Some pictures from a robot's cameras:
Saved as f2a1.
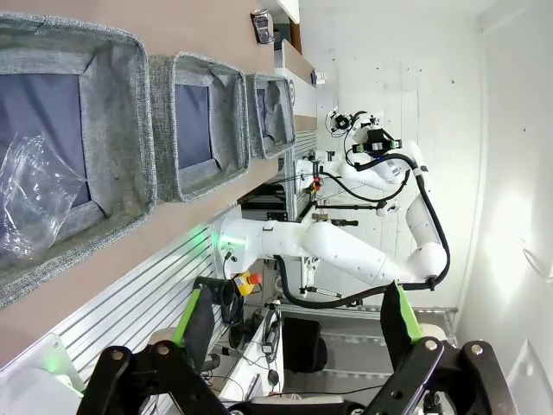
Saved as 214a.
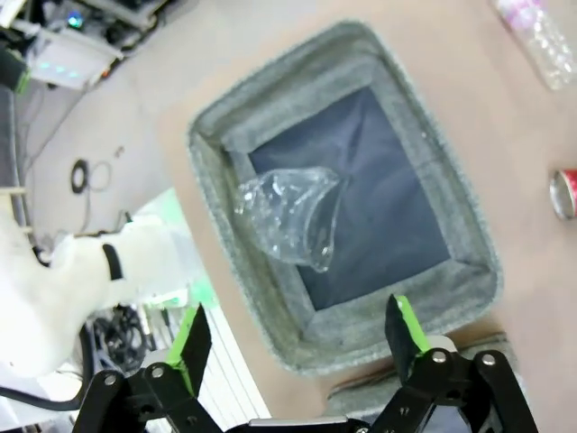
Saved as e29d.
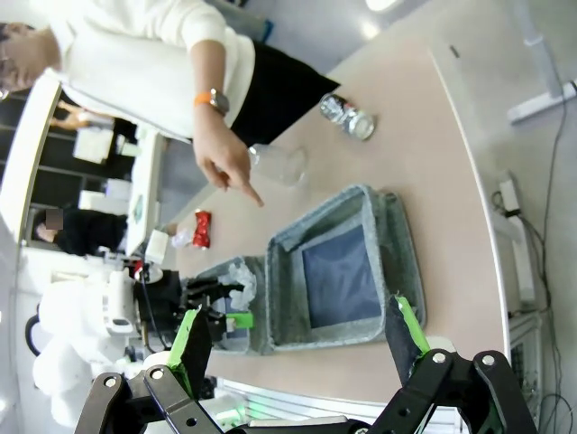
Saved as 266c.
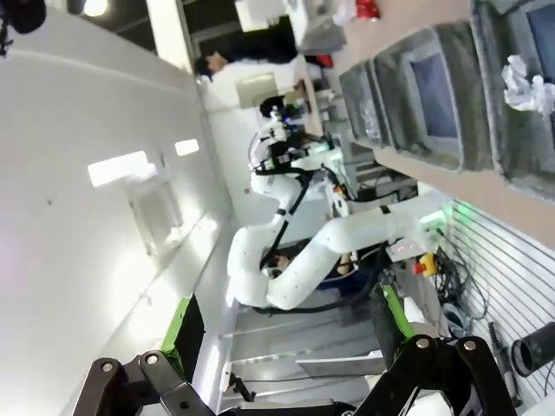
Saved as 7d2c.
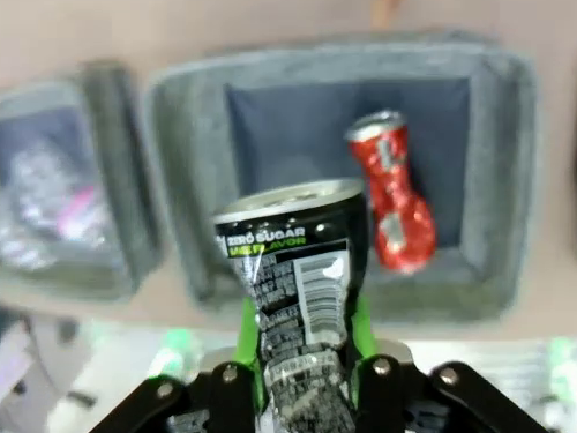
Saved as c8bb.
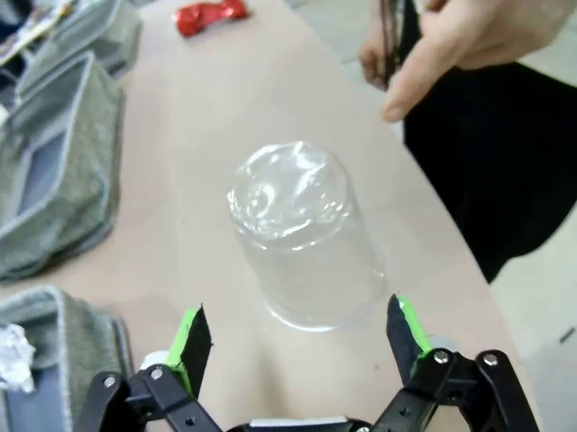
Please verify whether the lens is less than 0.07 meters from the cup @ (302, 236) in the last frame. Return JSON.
{"answer": false}
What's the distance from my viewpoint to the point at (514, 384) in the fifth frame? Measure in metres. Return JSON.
{"answer_m": 0.61}
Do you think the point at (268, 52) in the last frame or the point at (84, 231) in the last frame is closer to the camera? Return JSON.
{"answer": "point at (84, 231) in the last frame"}
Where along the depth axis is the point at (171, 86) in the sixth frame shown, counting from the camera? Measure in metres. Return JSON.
{"answer_m": 0.40}
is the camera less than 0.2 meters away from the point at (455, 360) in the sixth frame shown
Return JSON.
{"answer": true}
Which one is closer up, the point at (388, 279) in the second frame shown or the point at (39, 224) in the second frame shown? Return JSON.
{"answer": "point at (388, 279) in the second frame shown"}
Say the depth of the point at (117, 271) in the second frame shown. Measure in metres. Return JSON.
{"answer_m": 0.44}
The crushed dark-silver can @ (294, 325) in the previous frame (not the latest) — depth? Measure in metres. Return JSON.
{"answer_m": 0.12}
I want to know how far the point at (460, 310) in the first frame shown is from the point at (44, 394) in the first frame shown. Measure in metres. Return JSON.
{"answer_m": 4.53}
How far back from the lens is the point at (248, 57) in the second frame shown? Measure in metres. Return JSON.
{"answer_m": 0.39}
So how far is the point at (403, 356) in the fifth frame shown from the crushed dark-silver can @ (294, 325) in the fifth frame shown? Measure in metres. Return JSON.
{"answer_m": 0.03}
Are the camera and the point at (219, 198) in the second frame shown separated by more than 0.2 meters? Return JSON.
{"answer": true}
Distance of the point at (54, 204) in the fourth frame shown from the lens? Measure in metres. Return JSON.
{"answer_m": 1.83}
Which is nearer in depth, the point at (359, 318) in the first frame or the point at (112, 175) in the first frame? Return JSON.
{"answer": "point at (112, 175) in the first frame"}
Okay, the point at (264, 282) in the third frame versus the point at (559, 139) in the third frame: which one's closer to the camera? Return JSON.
{"answer": "point at (264, 282) in the third frame"}
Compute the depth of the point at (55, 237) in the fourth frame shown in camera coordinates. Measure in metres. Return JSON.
{"answer_m": 1.77}
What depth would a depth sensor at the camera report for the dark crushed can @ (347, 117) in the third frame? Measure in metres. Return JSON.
{"answer_m": 0.56}
